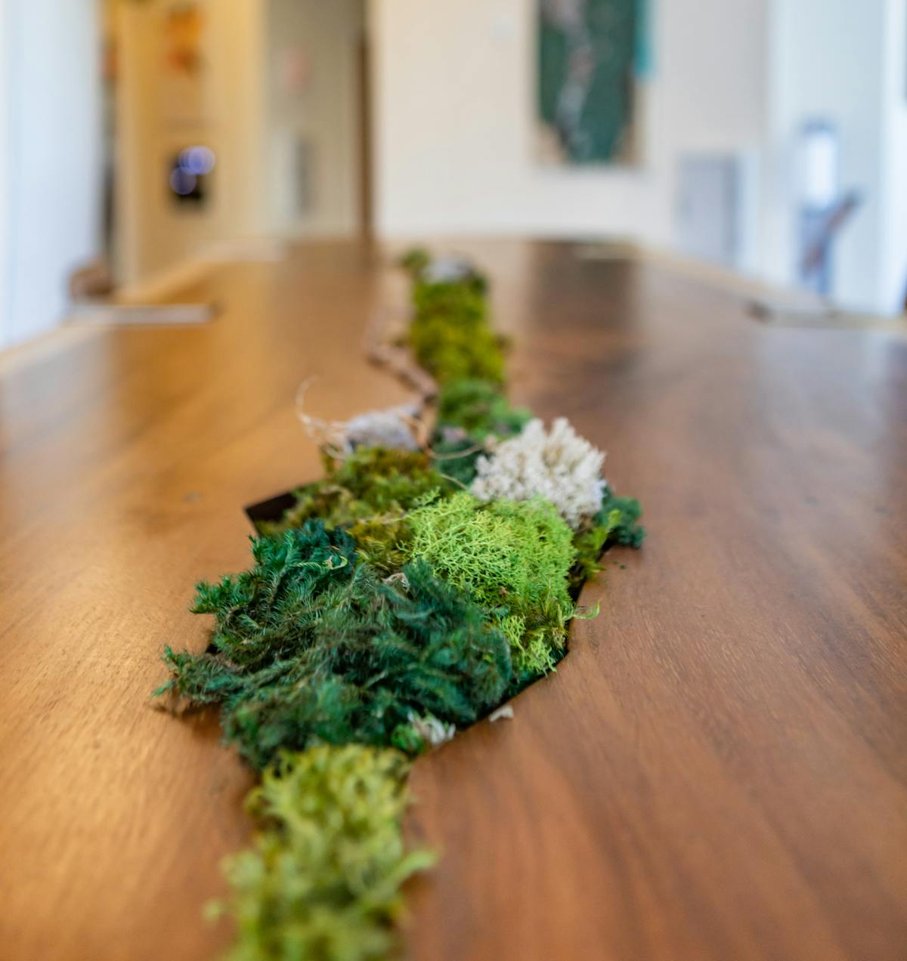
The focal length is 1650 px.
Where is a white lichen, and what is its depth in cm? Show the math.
Position in the image: (546, 471)
Edges: (476, 463), (603, 479)
Size in pixels = sqrt((603 - 476)**2 + (479 - 463)**2) = 128 px
Real size ~ 6.0 cm
Distance = focal length * real size / size in pixels = 1650 * 6.0 / 128 = 77.3 cm
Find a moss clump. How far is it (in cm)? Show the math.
Position in the image: (338, 650)
Edges: (168, 650), (508, 656)
Size in pixels = sqrt((508 - 168)**2 + (656 - 650)**2) = 340 px
Real size ~ 12.9 cm
Distance = focal length * real size / size in pixels = 1650 * 12.9 / 340 = 62.6 cm
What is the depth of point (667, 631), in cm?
70.3
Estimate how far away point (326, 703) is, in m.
0.592
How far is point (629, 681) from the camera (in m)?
0.656
